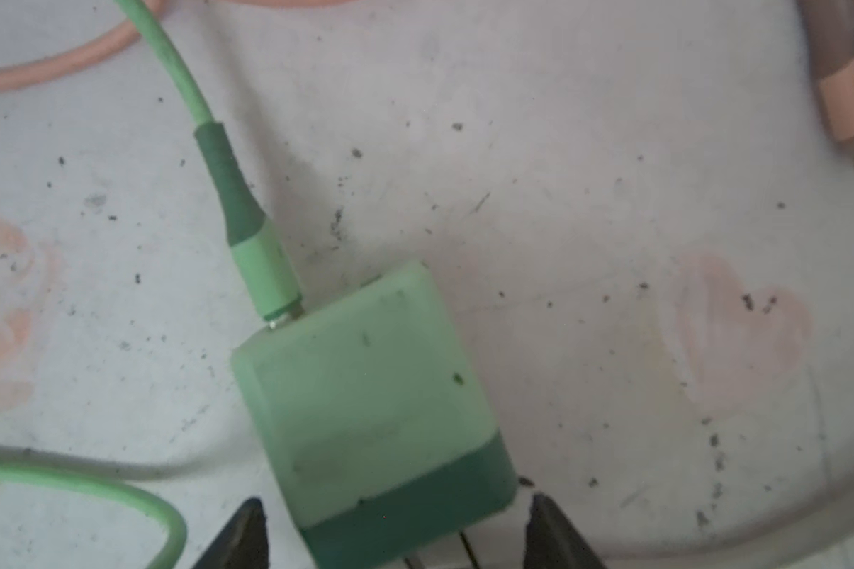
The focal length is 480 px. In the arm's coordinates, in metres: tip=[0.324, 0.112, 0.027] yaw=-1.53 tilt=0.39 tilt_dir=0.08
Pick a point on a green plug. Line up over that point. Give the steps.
Green plug: at (370, 414)
Where the gripper would land: (391, 525)
Offset right in the picture ≈ -0.004 m
Offset up in the picture ≈ 0.023 m
Picture right, in the arm's axes = (cos(yaw), sin(yaw)) = (cos(-1.53), sin(-1.53)) = (0.041, -0.999)
Picture up, in the arm's axes = (-sin(yaw), cos(yaw)) = (0.999, 0.041)
Move = offset right · picture right + offset up · picture up = -0.004 · (0.041, -0.999) + 0.023 · (0.999, 0.041) = (0.023, 0.005) m
Goal = tip + move = (0.324, 0.112) + (0.023, 0.005) = (0.347, 0.117) m
Distance to move = √(0.023² + 0.005²) = 0.024 m
Lined up already (within 0.02 m)? 0.024 ≥ 0.02, so no
